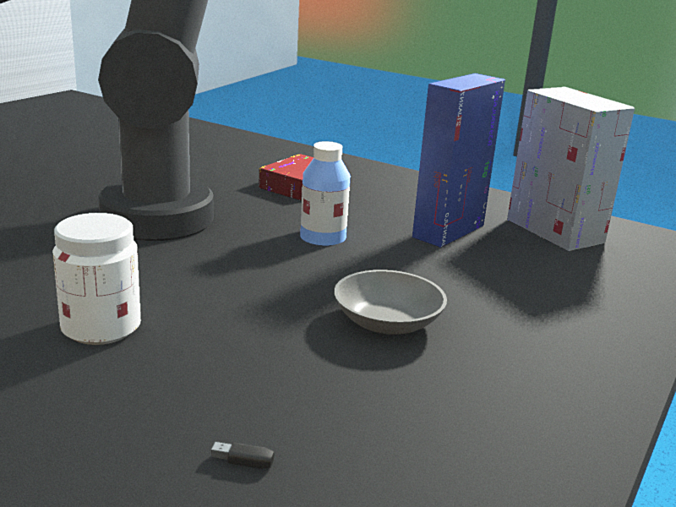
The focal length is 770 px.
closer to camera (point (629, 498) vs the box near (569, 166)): Point (629, 498).
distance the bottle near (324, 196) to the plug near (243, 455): 37.8cm.
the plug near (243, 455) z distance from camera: 50.4cm.
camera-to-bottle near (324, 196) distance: 82.6cm.
